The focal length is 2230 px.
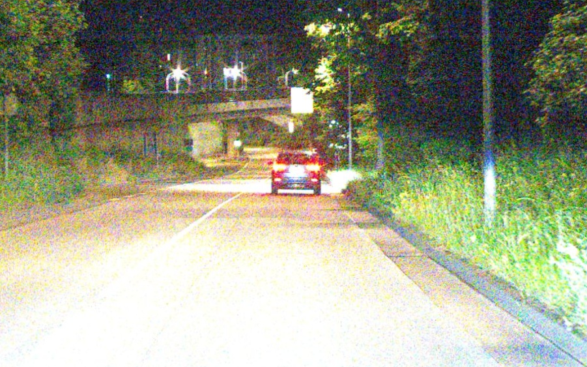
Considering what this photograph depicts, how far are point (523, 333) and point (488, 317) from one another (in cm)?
173

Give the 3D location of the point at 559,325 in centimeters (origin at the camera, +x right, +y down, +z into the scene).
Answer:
(206, 110, 1732)

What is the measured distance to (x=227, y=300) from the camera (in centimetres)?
2174

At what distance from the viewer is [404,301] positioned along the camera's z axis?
21.6 m

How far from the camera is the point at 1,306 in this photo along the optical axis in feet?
67.8

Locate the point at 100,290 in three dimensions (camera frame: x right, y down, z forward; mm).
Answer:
(-1977, 1085, 22872)

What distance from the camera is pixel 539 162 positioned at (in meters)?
40.7

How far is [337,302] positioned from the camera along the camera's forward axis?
21206 mm

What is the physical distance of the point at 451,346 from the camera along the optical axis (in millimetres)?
16841

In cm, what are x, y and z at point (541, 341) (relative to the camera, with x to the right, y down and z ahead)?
(191, 121, 1718)

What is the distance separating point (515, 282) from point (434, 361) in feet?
21.3

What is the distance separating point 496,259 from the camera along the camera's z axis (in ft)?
80.7

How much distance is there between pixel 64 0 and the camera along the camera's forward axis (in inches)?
2195

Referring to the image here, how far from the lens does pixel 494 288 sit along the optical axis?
22998mm
